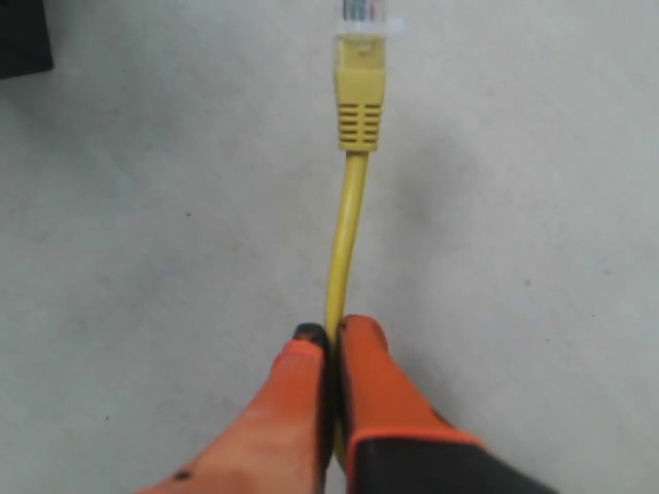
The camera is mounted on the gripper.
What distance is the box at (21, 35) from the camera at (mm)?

151 millimeters.

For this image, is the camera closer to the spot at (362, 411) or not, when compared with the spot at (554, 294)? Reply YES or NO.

YES.

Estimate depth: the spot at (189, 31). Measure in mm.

164 millimeters.

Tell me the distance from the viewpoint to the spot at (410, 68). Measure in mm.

162 millimeters.

